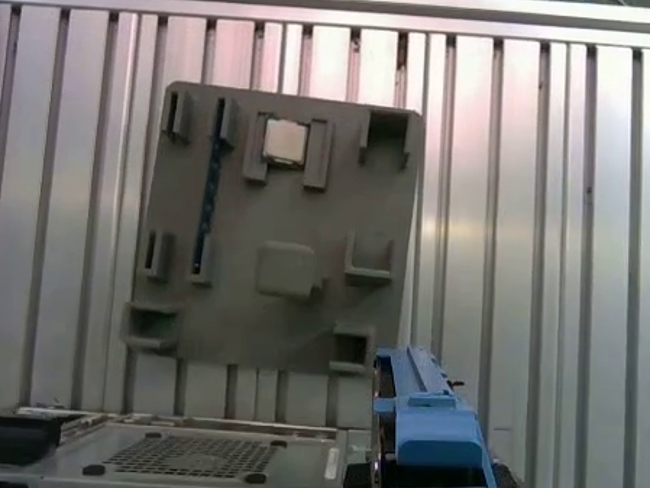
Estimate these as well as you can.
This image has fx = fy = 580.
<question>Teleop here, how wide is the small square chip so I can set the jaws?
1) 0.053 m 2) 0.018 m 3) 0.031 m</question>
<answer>3) 0.031 m</answer>
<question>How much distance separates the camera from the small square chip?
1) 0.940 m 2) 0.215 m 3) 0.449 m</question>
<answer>3) 0.449 m</answer>
